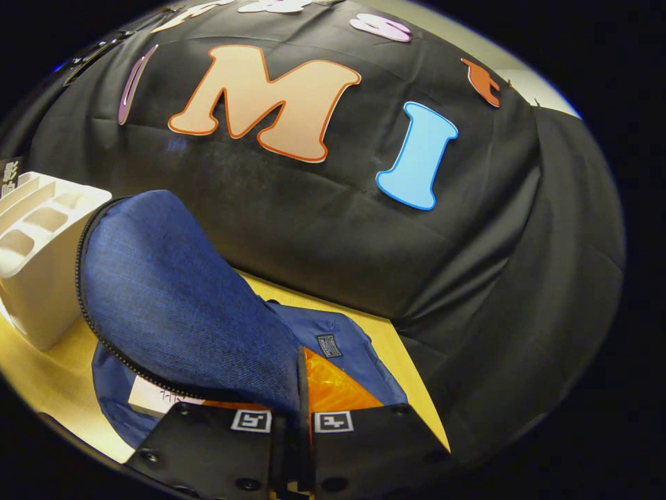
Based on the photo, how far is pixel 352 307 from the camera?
59.6 centimetres

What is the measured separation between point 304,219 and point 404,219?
0.237 metres

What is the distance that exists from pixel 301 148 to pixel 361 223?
0.754ft

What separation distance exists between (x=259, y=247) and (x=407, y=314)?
0.473 m

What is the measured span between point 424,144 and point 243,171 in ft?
1.401

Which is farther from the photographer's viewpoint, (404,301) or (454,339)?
(454,339)

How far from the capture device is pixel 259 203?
1.510ft

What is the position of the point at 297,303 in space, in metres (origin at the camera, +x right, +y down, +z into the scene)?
(-0.083, 0.144, 0.513)

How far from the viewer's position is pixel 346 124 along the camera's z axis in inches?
16.32

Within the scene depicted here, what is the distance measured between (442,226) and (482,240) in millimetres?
165

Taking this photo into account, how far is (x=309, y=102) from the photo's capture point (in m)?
0.378

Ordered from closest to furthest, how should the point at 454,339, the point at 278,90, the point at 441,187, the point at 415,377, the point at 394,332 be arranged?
the point at 278,90 → the point at 415,377 → the point at 441,187 → the point at 394,332 → the point at 454,339

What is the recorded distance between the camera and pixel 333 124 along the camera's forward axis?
411 mm

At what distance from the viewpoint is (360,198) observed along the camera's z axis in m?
0.481

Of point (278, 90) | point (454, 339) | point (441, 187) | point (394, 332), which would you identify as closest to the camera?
point (278, 90)

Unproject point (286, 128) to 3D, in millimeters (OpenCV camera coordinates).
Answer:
(-87, -295, 400)

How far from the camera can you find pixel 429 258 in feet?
1.816

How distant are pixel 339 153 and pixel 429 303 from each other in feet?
1.718

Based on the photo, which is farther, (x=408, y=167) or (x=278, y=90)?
(x=408, y=167)

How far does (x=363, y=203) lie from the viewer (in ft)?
1.594

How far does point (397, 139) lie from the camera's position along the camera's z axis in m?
0.439

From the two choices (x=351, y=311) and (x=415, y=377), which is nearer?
(x=415, y=377)

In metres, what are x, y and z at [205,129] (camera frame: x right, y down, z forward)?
(-0.267, -0.310, 0.363)
